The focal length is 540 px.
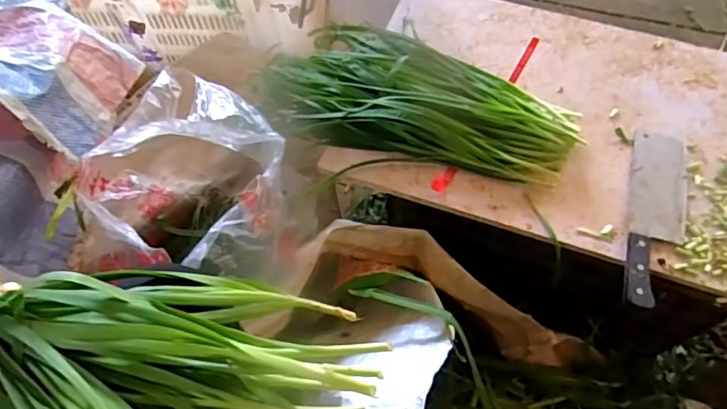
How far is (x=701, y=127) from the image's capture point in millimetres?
755

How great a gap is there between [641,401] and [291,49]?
824 mm

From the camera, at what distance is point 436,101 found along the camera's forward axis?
723mm

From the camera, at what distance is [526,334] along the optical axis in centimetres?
71.3

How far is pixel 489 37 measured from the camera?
850mm

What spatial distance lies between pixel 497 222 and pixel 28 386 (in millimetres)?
515

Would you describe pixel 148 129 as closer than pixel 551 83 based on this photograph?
Yes

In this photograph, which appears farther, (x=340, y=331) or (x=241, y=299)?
(x=340, y=331)

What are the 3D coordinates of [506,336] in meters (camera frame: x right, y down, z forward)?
(0.197, 0.180, 0.736)

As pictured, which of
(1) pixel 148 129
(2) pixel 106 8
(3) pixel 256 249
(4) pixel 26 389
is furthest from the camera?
(2) pixel 106 8

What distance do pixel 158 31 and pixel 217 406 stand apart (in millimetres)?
851

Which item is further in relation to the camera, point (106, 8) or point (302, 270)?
point (106, 8)

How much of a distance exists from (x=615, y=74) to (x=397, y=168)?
1.237ft

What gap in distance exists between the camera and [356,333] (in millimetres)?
734

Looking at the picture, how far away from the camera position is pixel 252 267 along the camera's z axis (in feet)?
2.156

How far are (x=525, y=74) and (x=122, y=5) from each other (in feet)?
2.320

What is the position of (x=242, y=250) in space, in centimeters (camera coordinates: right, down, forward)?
(-14.1, 5.4, 64.0)

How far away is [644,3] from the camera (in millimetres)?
1371

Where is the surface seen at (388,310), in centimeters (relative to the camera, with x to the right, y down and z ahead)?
(3.4, 13.9, 71.2)

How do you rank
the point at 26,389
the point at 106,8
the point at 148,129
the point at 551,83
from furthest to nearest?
the point at 106,8 > the point at 551,83 > the point at 148,129 > the point at 26,389

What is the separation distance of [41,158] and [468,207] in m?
0.558

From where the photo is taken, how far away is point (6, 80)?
65.7 centimetres

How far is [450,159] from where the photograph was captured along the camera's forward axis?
2.342ft
